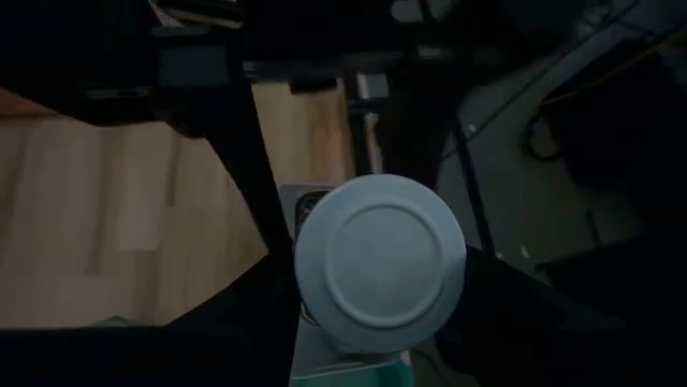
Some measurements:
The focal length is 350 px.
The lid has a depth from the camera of 9.2 cm.
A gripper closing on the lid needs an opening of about 4.6 cm.
